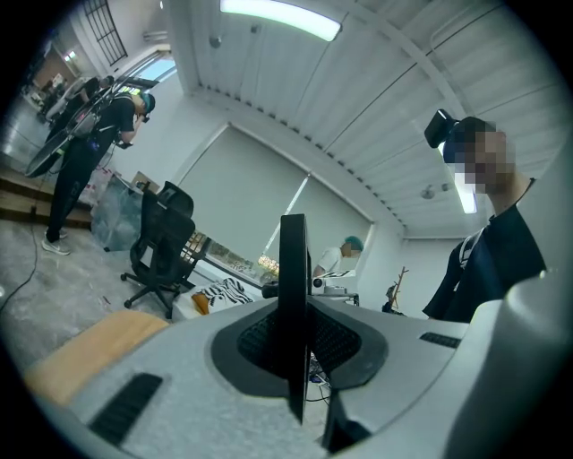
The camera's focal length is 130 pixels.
I need the actual distance from the spot at (268,271) to the spot at (389,170), not the on-screen one.
Answer: Around 2.47 metres.
I need the actual distance from the spot at (194,132) to the spot at (347,151), not the on-screen one.
Answer: Around 2.49 metres.
I need the actual distance from the spot at (332,205) to the spot at (331,221), not the on-screen one.
Answer: Around 0.30 metres.
Which is nearer to us in this shot, the spot at (268,271) or the spot at (332,205)?
Answer: The spot at (268,271).
The spot at (331,221) is how far from the camera?
Answer: Around 2.40 metres.
So how far away from us is the spot at (194,132) in this picture?
Answer: Around 1.64 metres.
How much distance separates the camera from the spot at (327,189)?
Answer: Around 2.41 metres.
Can you tell how far the spot at (389,170) is from the camera?
Answer: Around 1.73 metres.
